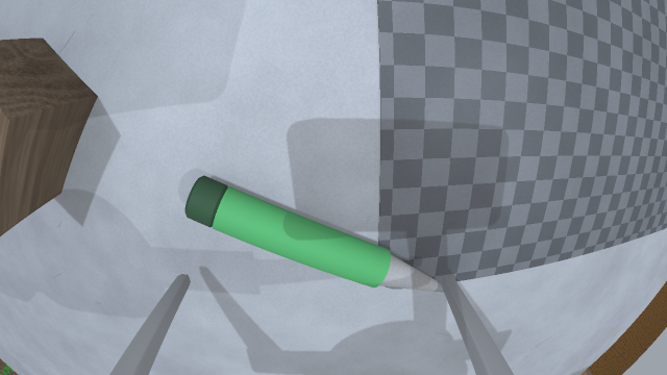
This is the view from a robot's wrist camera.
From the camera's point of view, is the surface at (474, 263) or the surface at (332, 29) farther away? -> The surface at (474, 263)
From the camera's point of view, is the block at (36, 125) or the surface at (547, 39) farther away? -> The surface at (547, 39)
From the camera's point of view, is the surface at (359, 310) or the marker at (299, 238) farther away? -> The surface at (359, 310)
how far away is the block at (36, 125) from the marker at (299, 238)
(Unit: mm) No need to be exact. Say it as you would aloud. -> Ninety-one millimetres
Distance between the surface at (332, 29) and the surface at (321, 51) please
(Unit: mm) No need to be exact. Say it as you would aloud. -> Eight millimetres
